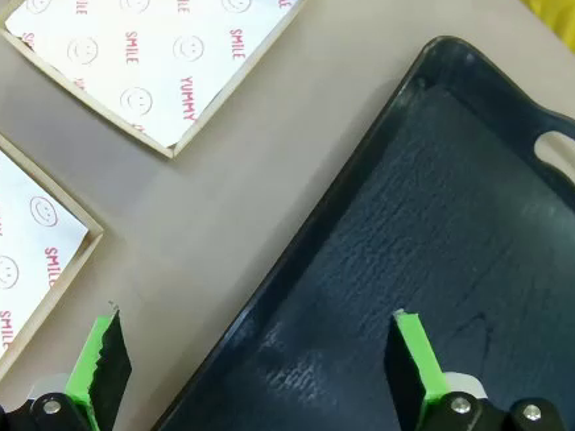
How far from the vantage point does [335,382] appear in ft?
0.818

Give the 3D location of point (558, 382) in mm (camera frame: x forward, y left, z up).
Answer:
(284, -191, -118)

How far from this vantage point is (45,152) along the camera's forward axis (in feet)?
0.772

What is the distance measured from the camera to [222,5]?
267 mm

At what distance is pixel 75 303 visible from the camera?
23.0 cm

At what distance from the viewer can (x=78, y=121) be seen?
0.242 metres

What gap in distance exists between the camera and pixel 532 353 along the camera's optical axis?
281 millimetres

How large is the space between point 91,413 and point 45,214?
0.163 meters

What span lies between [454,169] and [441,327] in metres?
0.096

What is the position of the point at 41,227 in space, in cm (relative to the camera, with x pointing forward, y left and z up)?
(23.0, 13.0, -0.7)

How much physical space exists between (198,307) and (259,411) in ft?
0.212

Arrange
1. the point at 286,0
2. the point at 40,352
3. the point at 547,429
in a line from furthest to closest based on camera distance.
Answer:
the point at 286,0 → the point at 40,352 → the point at 547,429

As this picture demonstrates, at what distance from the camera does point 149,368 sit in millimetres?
235

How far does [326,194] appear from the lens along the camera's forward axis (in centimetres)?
24.5

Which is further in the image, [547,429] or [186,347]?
[186,347]

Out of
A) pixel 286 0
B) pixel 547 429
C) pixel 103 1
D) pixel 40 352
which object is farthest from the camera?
pixel 286 0

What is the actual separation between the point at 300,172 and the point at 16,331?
179mm

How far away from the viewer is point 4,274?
0.223 m

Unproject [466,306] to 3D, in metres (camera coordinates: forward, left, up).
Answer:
(0.273, -0.109, -0.055)

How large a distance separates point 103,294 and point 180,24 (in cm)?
16.0

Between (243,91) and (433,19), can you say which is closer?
(243,91)

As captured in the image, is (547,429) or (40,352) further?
(40,352)

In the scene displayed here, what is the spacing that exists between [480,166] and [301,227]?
13.1cm
